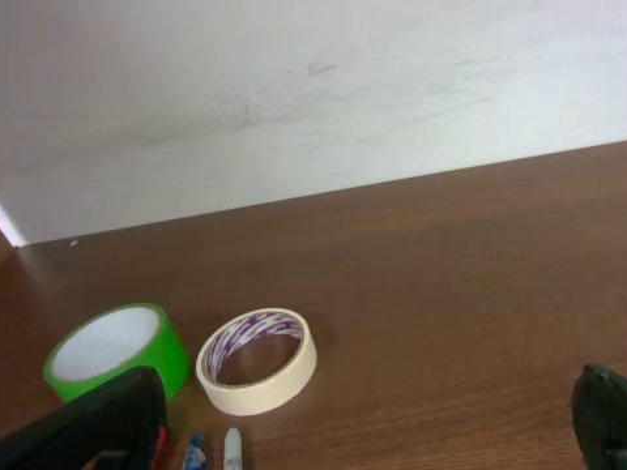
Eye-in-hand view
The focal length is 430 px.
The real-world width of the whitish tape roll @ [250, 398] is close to 0.08 m.
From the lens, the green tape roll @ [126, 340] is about 0.36 m away.
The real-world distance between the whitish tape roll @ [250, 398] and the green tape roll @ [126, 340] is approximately 0.14 m.
